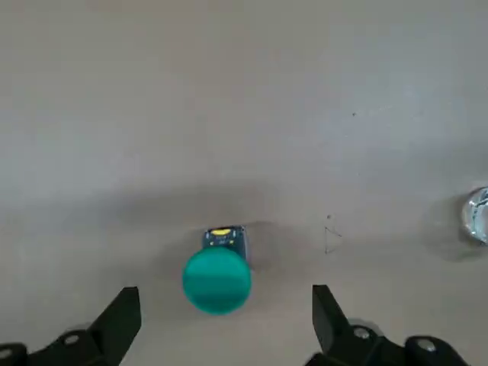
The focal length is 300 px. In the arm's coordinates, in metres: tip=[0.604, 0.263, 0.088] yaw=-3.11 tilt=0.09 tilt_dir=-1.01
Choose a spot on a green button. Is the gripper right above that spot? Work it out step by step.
Green button: at (216, 279)
Going straight down, the gripper lands at: (230, 281)
Gap right in the image ≈ -0.008 m
Gap up in the image ≈ 0.001 m
Image right, in the arm's axes = (cos(yaw), sin(yaw)) = (cos(-3.11), sin(-3.11)) = (-1.000, -0.032)
Image up, in the arm's axes = (-sin(yaw), cos(yaw)) = (0.032, -1.000)
Move = gap right * image right + gap up * image up = -0.008 * (-1.000, -0.032) + 0.001 * (0.032, -1.000) = (0.008, -0.001) m
New position = tip + move = (0.604, 0.263) + (0.008, -0.001) = (0.612, 0.262) m
Distance to move = sqrt(0.008^2 + (-0.001)^2) = 0.008 m
Lined up (within 0.02 m)? 0.008 < 0.02, so yes
